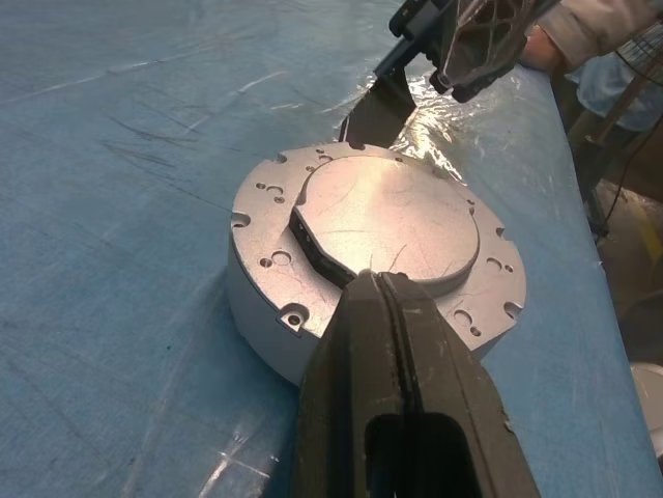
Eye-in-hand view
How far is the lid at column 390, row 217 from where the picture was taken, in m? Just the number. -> 0.125
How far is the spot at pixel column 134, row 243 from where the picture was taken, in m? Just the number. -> 0.137
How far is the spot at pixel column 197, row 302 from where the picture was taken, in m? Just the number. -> 0.126
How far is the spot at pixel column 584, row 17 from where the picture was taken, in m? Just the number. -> 0.487
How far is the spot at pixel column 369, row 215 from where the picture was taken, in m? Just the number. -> 0.124
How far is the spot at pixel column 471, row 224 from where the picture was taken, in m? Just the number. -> 0.130
